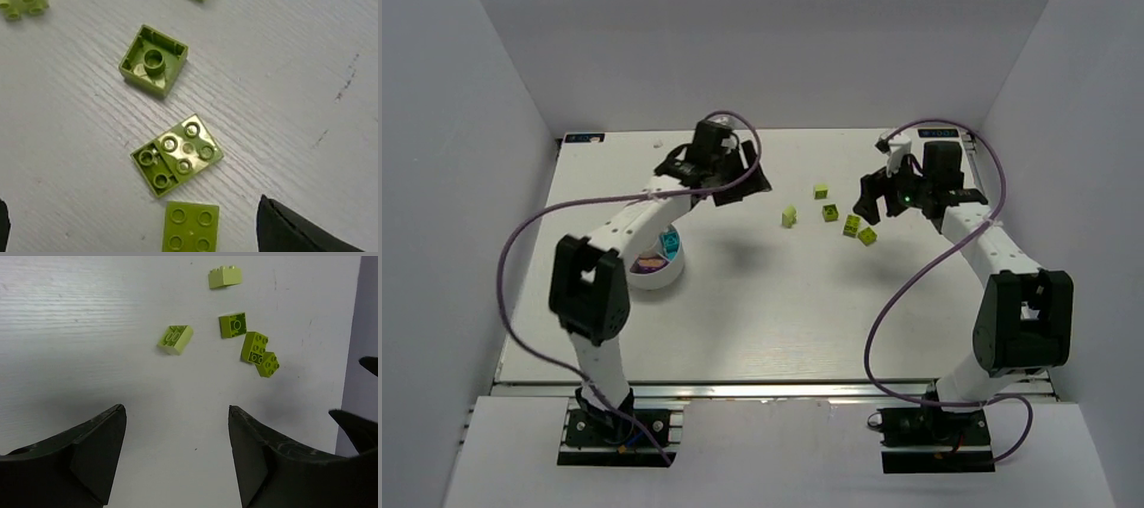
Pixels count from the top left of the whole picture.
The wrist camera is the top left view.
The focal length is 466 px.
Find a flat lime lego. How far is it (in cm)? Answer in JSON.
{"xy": [191, 228], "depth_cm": 27.5}
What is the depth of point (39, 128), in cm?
30.7
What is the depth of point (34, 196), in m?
0.303
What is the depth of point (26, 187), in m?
0.304
